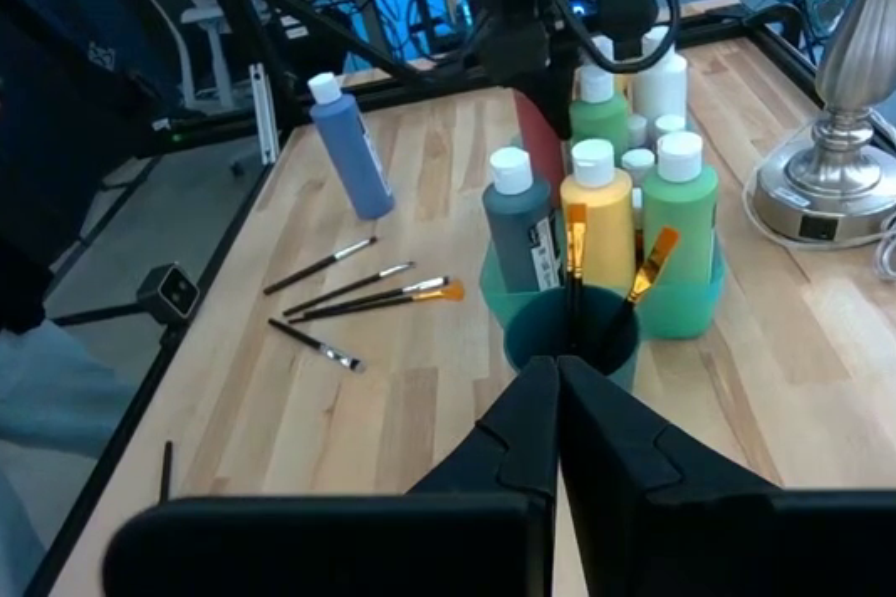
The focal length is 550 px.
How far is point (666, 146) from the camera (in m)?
0.343
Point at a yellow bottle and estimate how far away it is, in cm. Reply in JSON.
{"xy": [596, 186], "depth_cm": 36.0}
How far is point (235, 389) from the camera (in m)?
0.489
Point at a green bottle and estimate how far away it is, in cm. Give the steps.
Location: (596, 111)
Endpoints: (571, 115), (626, 115)
Size in the image = 626 - 571 = 55 px
Physical size: about 4.6 cm
Distance = focal length * physical size / size in the image = 550 * 4.6 / 55 = 46.0 cm
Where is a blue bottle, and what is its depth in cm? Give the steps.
Location: (336, 111)
Endpoints: (318, 76), (382, 215)
Size in the image = sqrt((382 - 318)^2 + (215 - 76)^2) = 153 px
Physical size: about 16.5 cm
Distance = focal length * physical size / size in the image = 550 * 16.5 / 153 = 59.3 cm
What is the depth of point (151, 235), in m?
2.470
